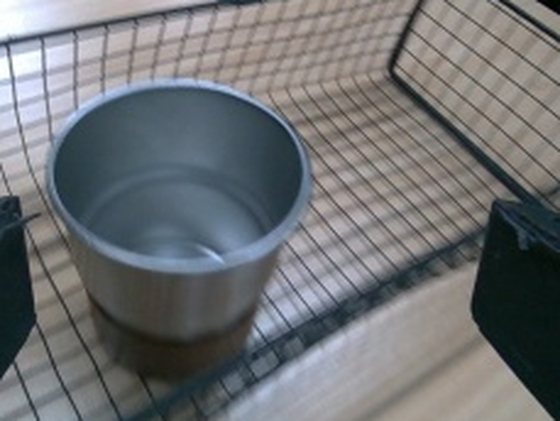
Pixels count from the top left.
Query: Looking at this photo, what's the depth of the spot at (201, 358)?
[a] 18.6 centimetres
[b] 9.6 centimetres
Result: a
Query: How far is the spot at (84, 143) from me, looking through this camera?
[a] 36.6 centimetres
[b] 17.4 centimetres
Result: b
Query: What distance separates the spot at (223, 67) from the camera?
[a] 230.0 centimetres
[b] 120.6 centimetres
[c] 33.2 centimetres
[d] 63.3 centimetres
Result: c
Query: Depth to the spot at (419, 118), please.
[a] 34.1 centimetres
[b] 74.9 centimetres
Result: a
